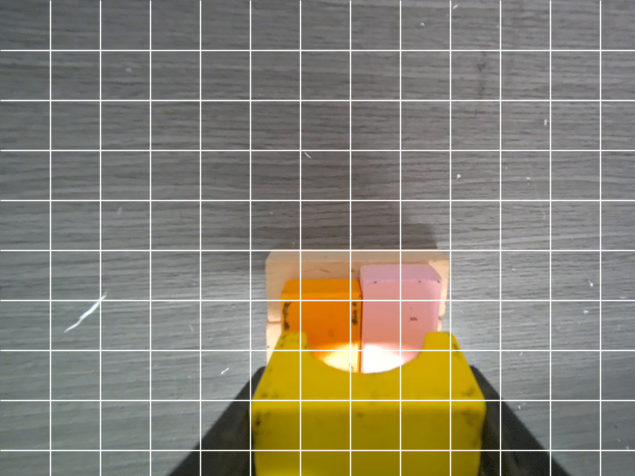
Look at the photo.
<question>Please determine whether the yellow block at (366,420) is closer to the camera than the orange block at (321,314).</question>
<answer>Yes</answer>
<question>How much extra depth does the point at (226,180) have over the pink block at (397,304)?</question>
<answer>0.021 meters</answer>
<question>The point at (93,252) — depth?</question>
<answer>0.135 meters</answer>
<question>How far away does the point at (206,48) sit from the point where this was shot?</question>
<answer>0.112 meters</answer>
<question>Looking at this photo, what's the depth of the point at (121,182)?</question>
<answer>0.127 meters</answer>
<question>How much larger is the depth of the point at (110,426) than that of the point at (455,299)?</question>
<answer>0.023 meters</answer>
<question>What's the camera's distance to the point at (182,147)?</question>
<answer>0.122 meters</answer>
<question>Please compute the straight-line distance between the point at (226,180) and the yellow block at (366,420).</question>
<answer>0.096 meters</answer>
